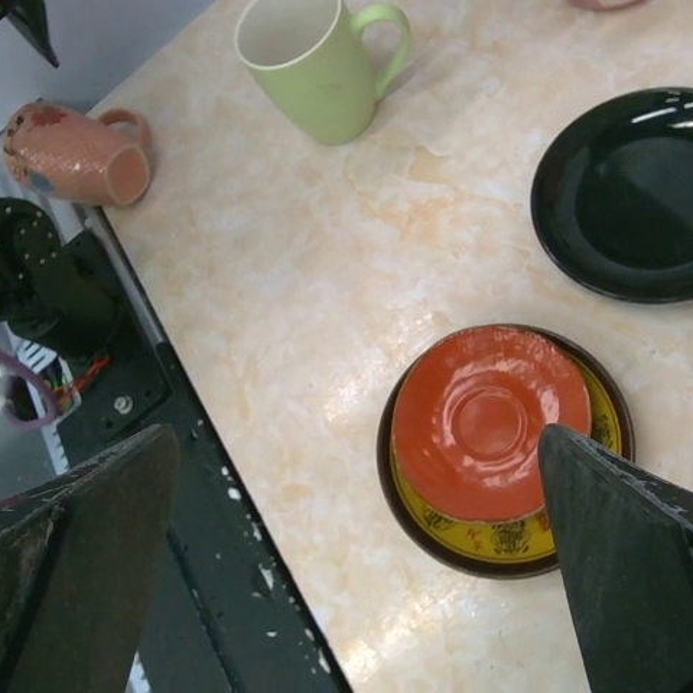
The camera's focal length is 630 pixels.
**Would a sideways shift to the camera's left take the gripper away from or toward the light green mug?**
toward

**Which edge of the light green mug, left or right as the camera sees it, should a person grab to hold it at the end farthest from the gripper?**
left

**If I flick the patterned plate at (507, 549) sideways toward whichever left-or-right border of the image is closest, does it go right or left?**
right

